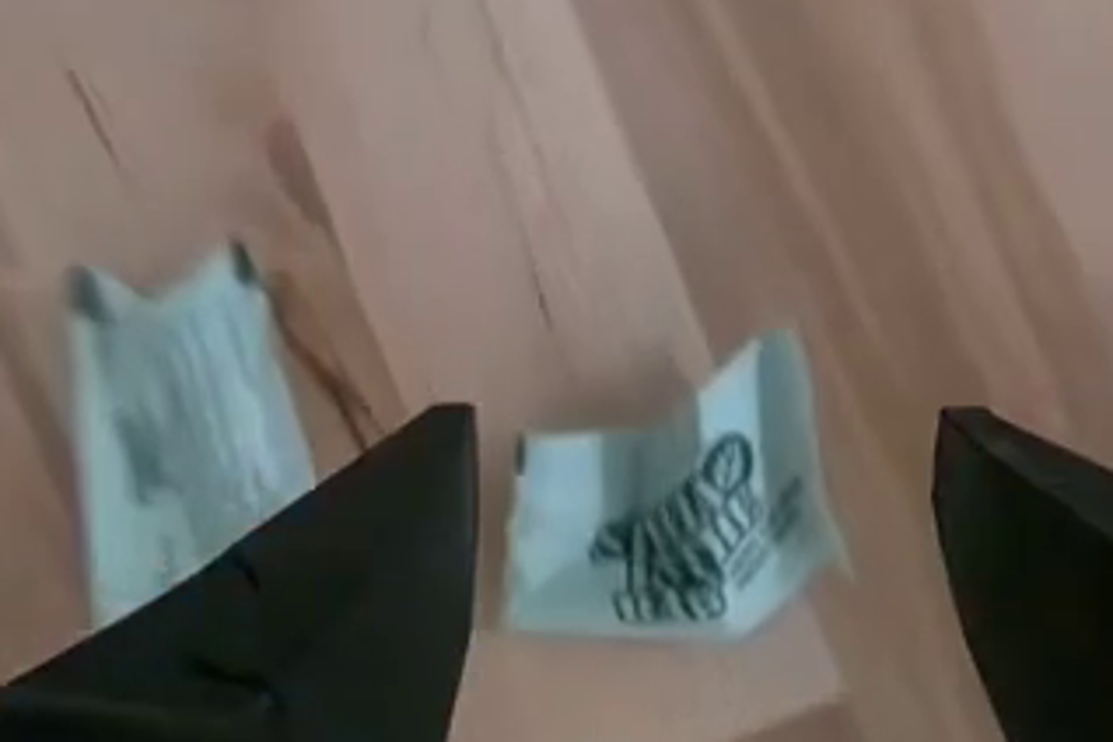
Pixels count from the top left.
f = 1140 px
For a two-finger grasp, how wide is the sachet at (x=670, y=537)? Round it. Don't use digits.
three centimetres
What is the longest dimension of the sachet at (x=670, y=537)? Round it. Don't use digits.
five centimetres
